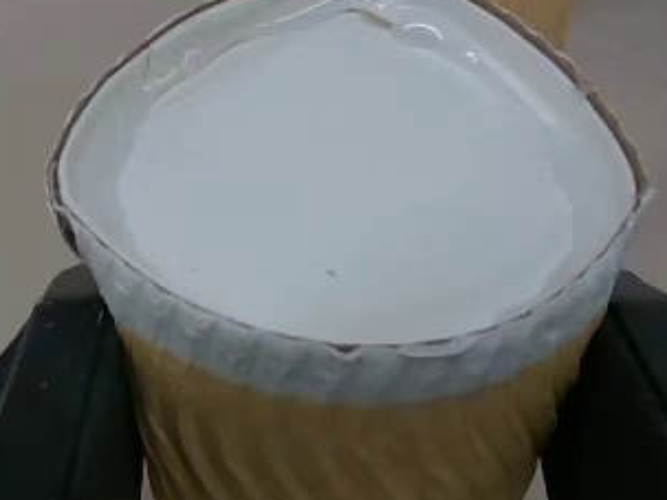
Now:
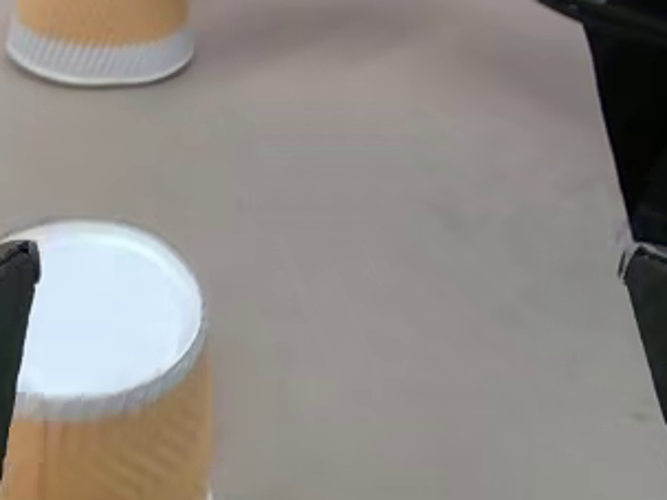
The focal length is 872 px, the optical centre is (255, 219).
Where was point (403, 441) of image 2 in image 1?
out of view
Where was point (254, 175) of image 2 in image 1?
out of view
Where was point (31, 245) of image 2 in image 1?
on the gripper
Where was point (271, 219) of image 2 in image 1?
out of view
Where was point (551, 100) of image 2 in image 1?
out of view
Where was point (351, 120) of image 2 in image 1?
out of view
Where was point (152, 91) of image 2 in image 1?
out of view
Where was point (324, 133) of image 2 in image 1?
out of view
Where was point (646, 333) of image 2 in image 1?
on the gripper
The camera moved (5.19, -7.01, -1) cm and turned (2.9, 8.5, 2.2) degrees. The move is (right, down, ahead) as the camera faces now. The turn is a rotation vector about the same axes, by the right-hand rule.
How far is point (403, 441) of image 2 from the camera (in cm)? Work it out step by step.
In image 1: out of view, so can't triangulate
Estimated depth ≈ 26.8 cm
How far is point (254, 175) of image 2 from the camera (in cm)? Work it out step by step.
In image 1: out of view, so can't triangulate
Estimated depth ≈ 36.1 cm
